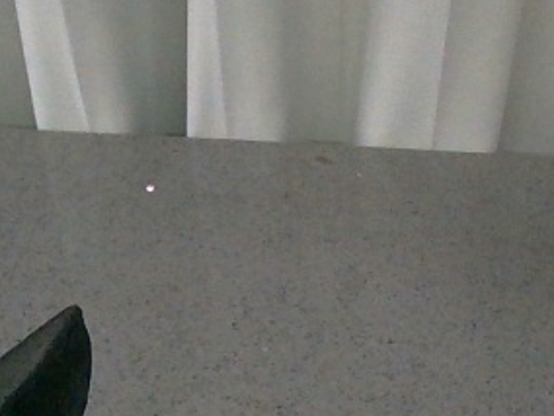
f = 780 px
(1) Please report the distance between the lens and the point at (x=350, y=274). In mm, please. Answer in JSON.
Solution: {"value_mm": 542}
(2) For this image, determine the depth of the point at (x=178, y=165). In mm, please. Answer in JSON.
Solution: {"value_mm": 668}
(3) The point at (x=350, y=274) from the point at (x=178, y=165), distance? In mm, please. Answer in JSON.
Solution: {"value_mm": 201}
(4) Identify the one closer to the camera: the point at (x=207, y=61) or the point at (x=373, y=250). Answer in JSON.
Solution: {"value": "point at (x=373, y=250)"}
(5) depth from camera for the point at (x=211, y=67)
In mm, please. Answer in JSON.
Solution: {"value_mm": 655}
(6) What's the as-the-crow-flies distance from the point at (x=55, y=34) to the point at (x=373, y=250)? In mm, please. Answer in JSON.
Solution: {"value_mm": 314}
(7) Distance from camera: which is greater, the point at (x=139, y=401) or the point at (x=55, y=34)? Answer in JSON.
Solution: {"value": "point at (x=55, y=34)"}
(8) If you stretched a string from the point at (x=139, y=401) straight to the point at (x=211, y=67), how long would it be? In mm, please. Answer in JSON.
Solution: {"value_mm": 307}
